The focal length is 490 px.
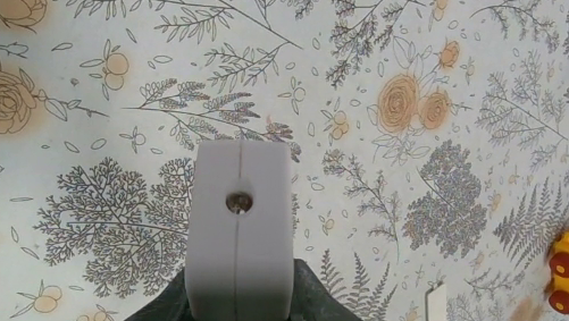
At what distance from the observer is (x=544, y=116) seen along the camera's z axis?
458 mm

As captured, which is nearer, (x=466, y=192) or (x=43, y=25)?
(x=43, y=25)

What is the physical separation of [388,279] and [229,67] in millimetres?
225

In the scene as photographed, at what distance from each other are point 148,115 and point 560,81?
1.270ft

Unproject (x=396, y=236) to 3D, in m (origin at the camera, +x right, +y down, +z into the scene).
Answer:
(0.086, 0.059, 0.378)

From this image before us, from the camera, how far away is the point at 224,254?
0.293 feet

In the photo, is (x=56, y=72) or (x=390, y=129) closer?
(x=56, y=72)

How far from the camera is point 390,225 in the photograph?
1.210ft

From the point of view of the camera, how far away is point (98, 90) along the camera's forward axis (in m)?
0.218

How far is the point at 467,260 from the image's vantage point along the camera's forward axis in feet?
1.482

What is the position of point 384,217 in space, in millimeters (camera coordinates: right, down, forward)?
(73, 42, 362)

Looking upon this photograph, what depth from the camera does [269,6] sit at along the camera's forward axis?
26.0 centimetres

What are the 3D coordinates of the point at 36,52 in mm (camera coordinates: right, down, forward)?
(-102, -44, 200)

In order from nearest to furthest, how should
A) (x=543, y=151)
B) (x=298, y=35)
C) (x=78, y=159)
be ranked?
(x=78, y=159)
(x=298, y=35)
(x=543, y=151)

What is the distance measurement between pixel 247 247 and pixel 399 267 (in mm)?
324

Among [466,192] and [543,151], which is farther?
[543,151]

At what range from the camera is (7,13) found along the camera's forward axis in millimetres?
190

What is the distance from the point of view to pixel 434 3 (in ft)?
1.088

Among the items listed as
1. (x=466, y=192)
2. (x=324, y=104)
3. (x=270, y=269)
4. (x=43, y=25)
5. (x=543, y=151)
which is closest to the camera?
(x=270, y=269)

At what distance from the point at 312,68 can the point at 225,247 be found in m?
0.210

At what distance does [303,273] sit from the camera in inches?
5.01

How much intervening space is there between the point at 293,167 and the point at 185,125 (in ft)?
0.255

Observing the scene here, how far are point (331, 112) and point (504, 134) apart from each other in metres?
0.202
